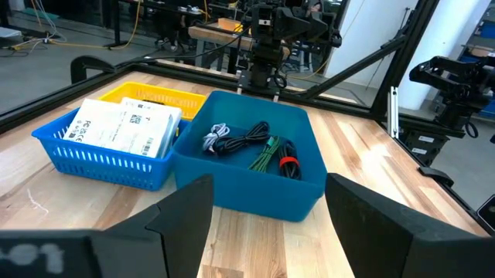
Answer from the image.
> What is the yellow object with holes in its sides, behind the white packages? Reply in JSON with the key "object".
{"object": "plastic basket"}
> Report the distance the teal tray located at <247, 190> lies ahead of the fingertips along the gripper's heading.
15.5 centimeters ahead.
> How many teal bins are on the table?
Just one.
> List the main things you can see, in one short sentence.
There are a teal bin of bundled cables, a blue basket with white packages, a yellow basket, a wooden table, and robot arms behind and to the right.
> Is the teal tray located at <247, 190> right of the gripper or left of it?
Confirmed: left.
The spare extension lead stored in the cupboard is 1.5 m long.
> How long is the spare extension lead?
The spare extension lead is 1.5 m long.
